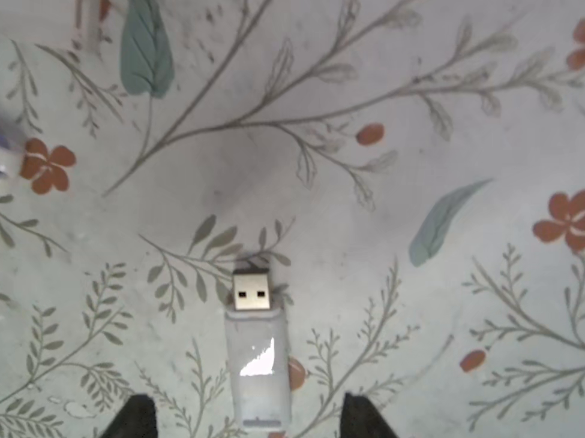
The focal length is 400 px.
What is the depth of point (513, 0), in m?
0.109
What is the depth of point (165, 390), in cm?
14.8
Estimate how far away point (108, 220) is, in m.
0.135
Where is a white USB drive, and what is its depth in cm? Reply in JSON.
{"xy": [254, 320], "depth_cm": 13.5}
